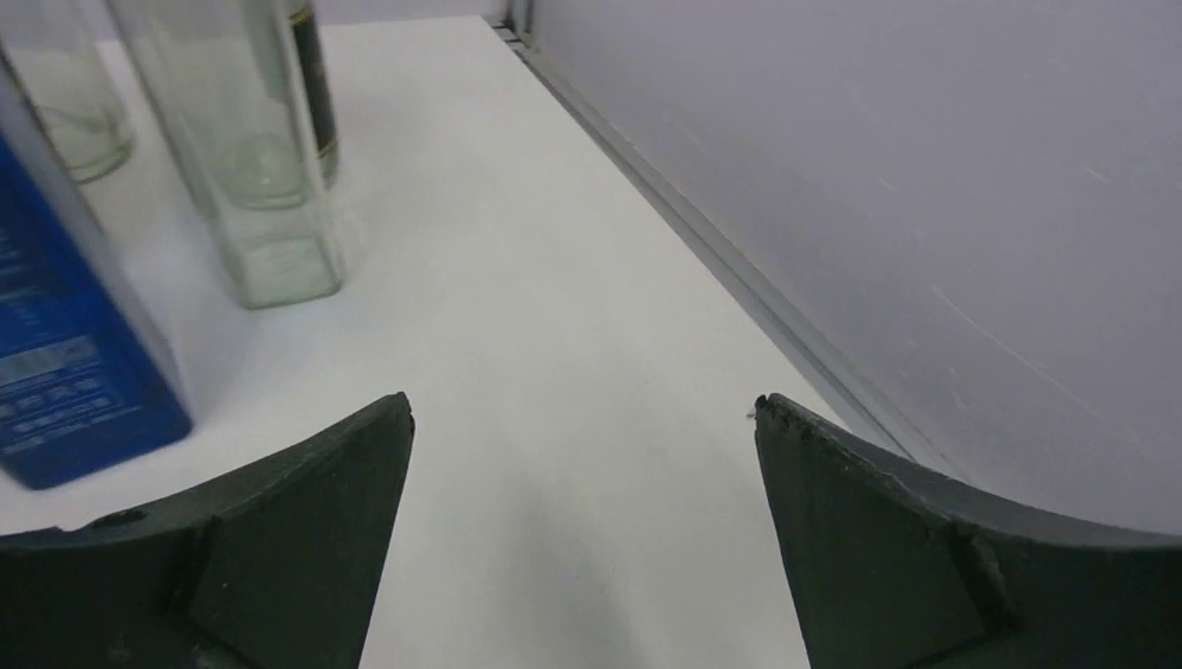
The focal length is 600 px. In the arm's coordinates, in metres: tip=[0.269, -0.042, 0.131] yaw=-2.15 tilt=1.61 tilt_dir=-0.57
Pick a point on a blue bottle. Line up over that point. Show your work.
Blue bottle: at (92, 410)
Going straight down, the gripper lands at: (539, 579)
Gap right in the picture ≈ -0.168 m
Gap up in the picture ≈ 0.036 m
Picture right, in the arm's axes = (cos(yaw), sin(yaw)) = (cos(-2.15), sin(-2.15)) = (-0.547, -0.837)
Picture up, in the arm's axes = (-sin(yaw), cos(yaw)) = (0.837, -0.547)
Move = gap right * picture right + gap up * picture up = -0.168 * (-0.547, -0.837) + 0.036 * (0.837, -0.547) = (0.122, 0.121) m
Target = tip + move = (0.269, -0.042) + (0.122, 0.121) = (0.391, 0.079) m
Distance to move = sqrt(0.122^2 + 0.121^2) = 0.172 m
Already lined up (within 0.02 m)? 0.172 >= 0.02, so no
